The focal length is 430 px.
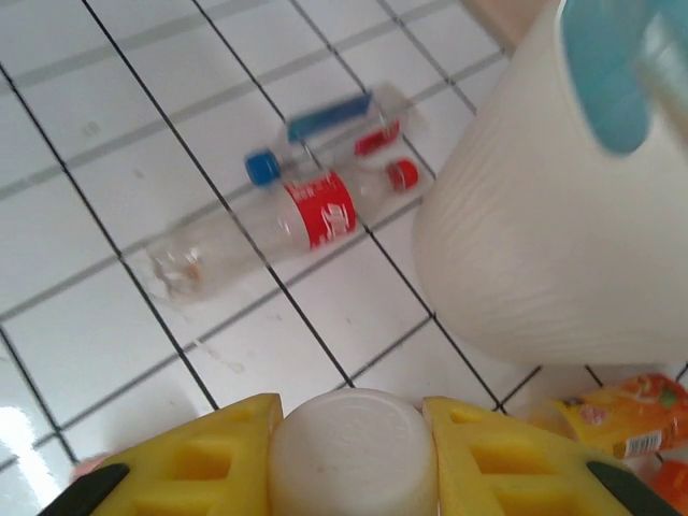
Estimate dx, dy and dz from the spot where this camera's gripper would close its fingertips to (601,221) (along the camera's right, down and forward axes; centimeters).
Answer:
(11.2, -5.2, 9.3)

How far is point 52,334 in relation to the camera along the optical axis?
13.02 inches

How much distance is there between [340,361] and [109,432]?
0.19 metres

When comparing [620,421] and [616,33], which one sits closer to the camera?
[616,33]

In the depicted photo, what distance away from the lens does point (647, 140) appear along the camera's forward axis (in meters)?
0.15

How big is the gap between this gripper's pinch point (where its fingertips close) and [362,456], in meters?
0.02

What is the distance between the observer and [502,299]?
0.29 meters

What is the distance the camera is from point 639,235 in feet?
0.57

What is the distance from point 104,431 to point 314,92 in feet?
1.21

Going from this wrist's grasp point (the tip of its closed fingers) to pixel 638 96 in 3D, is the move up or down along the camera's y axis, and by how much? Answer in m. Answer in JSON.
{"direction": "up", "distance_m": 0.093}

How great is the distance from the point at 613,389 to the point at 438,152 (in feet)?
0.92

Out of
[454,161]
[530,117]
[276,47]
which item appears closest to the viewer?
[530,117]

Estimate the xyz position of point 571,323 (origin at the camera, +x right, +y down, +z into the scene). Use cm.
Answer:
(13.8, 3.7, 25.5)

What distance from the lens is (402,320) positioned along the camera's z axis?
39.1 cm

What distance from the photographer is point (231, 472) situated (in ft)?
0.20

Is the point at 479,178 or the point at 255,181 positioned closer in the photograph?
the point at 479,178

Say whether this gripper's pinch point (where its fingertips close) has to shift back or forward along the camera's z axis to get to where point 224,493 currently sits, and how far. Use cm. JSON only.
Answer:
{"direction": "back", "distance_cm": 3.5}

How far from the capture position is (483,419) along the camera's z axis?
7.7 centimetres

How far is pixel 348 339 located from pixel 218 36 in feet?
1.14

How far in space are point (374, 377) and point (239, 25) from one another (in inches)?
15.68

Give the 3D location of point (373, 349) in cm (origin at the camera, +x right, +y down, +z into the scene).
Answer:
(2.6, 7.7, 37.7)

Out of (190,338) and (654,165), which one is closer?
(654,165)

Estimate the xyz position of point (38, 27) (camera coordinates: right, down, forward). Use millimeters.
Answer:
(-300, -231, 413)

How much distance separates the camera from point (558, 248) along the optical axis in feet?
0.71

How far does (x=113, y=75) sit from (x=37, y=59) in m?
0.07

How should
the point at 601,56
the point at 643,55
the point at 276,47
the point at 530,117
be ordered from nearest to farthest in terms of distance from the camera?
the point at 643,55
the point at 601,56
the point at 530,117
the point at 276,47

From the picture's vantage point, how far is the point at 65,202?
1.197 feet
